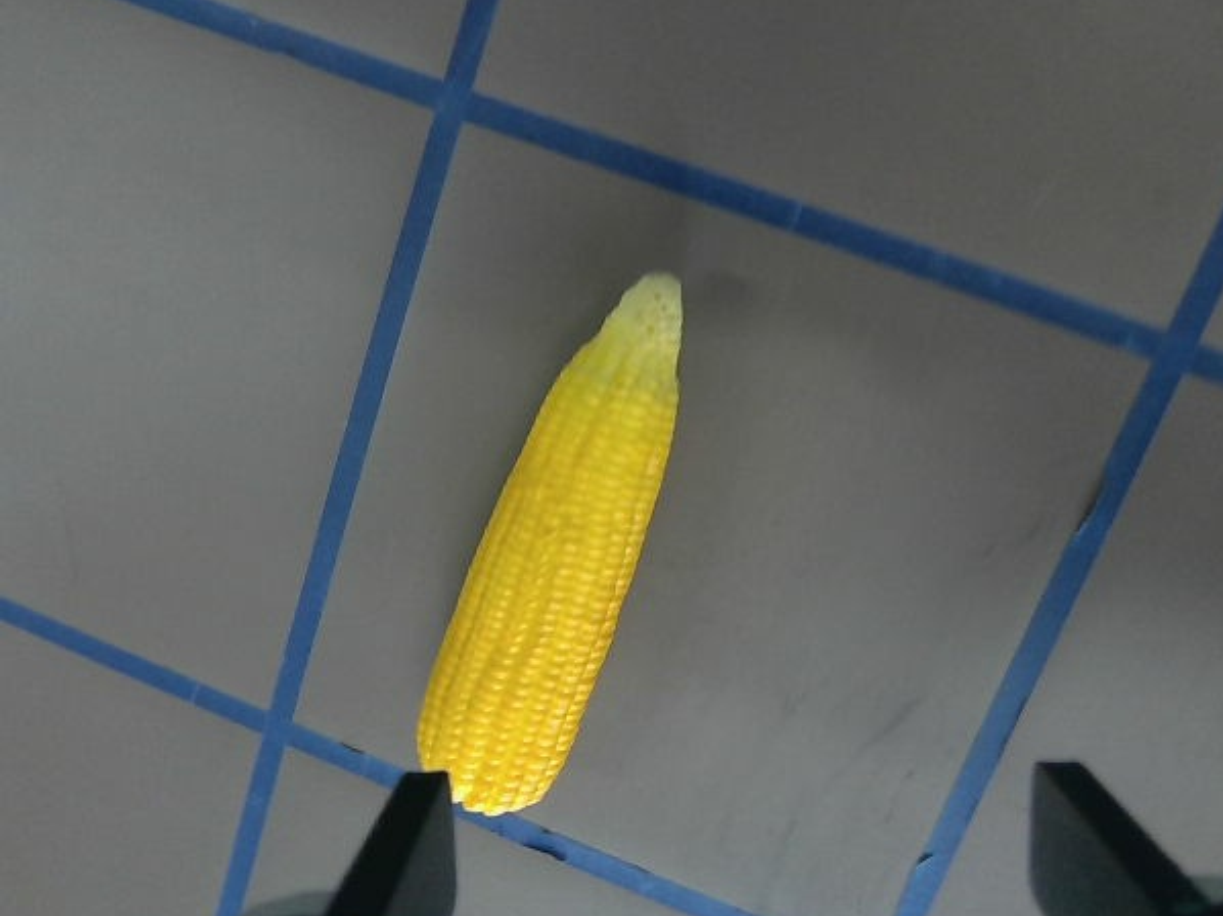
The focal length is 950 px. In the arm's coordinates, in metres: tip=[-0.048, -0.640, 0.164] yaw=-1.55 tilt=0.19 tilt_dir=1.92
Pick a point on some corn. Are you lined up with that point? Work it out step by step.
Corn: pixel (534, 622)
Spot straight below the gripper: (783, 543)
Error right in the image ~ -0.072 m
Error up in the image ~ -0.014 m
Image right, in the arm's axes = (cos(yaw), sin(yaw)) = (cos(-1.55), sin(-1.55)) = (0.021, -1.000)
Image up, in the arm's axes = (-sin(yaw), cos(yaw)) = (1.000, 0.021)
Move = error right * image right + error up * image up = -0.072 * (0.021, -1.000) + (-0.014) * (1.000, 0.021) = (-0.016, 0.072) m
Target = tip + move = (-0.048, -0.640) + (-0.016, 0.072) = (-0.064, -0.568) m
Length of the move = sqrt((-0.016)**2 + 0.072**2) = 0.074 m
Lined up (within 0.02 m)? 0.074 >= 0.02, so no
